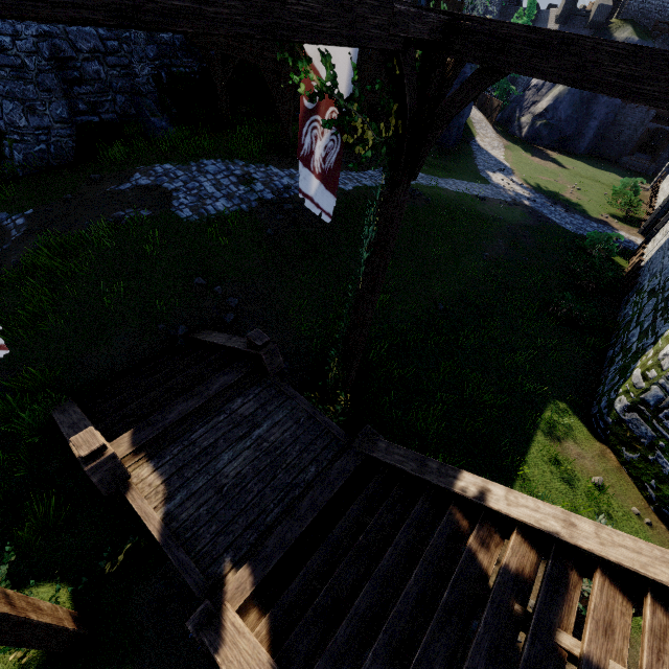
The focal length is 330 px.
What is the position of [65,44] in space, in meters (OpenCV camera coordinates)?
(-8.86, -9.55, 11.02)

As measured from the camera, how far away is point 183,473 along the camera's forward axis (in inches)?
199

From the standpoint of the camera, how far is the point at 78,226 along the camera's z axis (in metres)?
9.30

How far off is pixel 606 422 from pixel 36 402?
13848 millimetres

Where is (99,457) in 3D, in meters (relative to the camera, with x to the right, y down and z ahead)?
(-3.18, 1.67, 4.54)

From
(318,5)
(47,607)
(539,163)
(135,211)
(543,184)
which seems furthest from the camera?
(539,163)

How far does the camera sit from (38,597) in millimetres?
4684

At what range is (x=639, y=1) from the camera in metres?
32.3

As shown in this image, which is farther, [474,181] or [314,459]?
[474,181]

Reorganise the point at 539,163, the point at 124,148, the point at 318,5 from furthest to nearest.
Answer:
the point at 539,163
the point at 124,148
the point at 318,5

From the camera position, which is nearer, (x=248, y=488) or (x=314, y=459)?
(x=248, y=488)

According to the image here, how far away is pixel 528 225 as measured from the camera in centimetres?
1969

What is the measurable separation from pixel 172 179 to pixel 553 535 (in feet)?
41.6

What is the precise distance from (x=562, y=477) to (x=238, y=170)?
13.5 metres

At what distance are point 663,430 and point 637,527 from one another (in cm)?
242

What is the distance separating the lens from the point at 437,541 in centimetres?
410

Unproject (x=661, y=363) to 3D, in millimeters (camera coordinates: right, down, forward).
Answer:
(8217, 723, 8414)

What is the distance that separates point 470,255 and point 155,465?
15.0 m

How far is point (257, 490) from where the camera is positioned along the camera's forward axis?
198 inches

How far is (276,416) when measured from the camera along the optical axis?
19.5 ft

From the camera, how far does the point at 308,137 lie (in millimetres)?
3615

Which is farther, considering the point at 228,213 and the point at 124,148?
the point at 124,148

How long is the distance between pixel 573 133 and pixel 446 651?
47.0m
